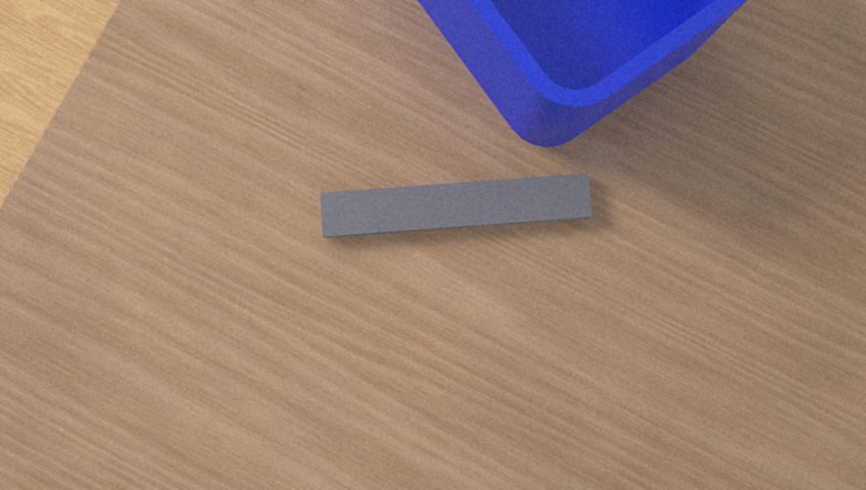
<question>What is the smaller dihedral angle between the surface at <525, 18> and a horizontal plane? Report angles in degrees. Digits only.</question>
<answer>0</answer>
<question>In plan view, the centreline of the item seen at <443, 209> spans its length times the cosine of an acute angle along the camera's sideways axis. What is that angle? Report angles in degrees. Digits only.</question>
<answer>4</answer>
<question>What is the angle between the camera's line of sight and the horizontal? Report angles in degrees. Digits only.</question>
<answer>85</answer>
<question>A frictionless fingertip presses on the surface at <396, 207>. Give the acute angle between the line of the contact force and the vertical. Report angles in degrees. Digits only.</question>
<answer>0</answer>
